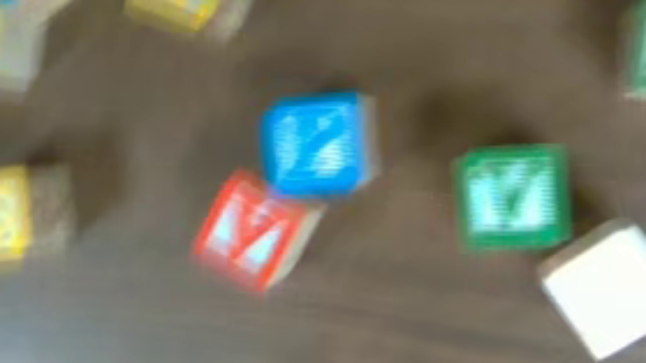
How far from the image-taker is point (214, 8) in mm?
262

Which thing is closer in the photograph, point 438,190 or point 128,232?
point 438,190

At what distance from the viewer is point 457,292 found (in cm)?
27.8

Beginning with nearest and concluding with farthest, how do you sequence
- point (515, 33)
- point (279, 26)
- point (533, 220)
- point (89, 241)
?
point (533, 220) < point (515, 33) < point (279, 26) < point (89, 241)

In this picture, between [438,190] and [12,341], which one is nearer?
[438,190]

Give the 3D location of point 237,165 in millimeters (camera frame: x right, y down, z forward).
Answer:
(-34, -7, 295)

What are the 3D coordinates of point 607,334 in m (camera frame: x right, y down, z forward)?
(0.088, 0.047, 0.239)

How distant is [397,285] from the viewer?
0.283 m

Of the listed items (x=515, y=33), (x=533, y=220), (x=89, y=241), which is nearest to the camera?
(x=533, y=220)

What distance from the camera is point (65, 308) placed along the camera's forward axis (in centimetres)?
31.5

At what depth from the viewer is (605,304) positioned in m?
0.238

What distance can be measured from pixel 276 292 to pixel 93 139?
98 mm

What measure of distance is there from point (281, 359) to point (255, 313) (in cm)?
2.0

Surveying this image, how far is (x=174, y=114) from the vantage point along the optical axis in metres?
0.300

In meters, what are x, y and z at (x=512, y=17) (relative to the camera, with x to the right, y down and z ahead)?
(0.069, -0.060, 0.268)

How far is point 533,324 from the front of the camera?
27.3cm

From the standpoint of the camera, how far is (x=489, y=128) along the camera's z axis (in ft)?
0.893

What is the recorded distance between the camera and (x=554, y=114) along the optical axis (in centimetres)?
26.7

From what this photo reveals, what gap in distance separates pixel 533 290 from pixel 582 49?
3.42 inches

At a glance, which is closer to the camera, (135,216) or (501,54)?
(501,54)

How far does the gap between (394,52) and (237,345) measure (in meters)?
0.129

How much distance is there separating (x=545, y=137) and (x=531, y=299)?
58mm

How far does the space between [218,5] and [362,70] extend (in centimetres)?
5.9
